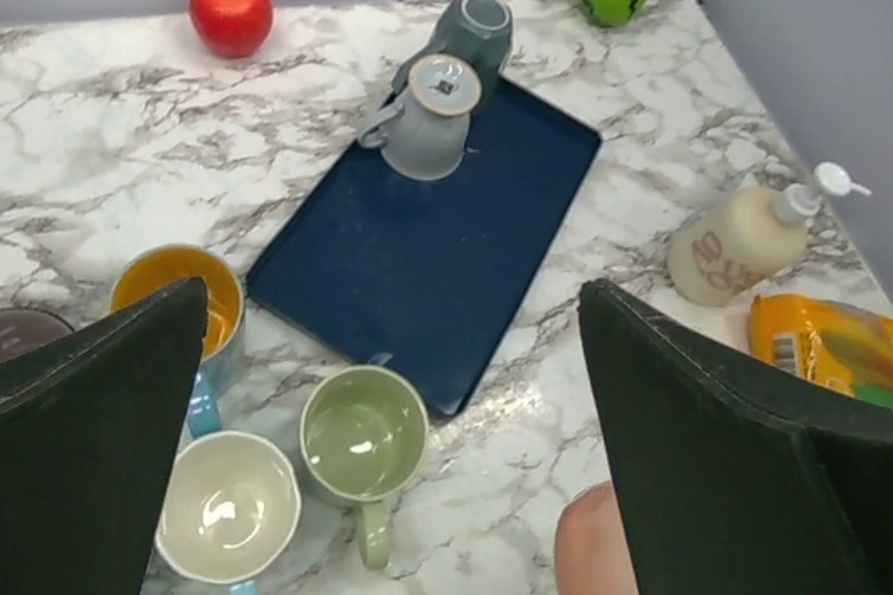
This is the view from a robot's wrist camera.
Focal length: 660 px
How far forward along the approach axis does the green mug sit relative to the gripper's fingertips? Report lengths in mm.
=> 116 millimetres
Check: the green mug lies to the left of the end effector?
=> Yes
